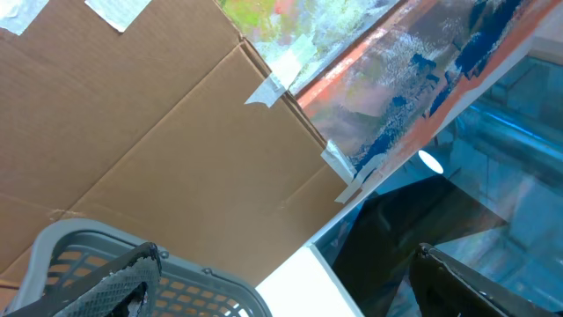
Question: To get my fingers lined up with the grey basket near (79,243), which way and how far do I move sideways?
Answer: 25.9 centimetres left

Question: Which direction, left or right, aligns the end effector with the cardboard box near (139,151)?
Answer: left

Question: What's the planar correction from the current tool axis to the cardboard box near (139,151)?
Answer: 24.0 centimetres left and 12.4 centimetres down

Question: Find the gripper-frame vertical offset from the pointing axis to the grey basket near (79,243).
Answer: 18.3 centimetres down

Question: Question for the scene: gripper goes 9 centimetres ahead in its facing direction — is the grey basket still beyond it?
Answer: yes

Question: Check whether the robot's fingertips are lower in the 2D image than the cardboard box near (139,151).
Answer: yes

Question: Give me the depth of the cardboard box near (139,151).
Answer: ~47.2 centimetres

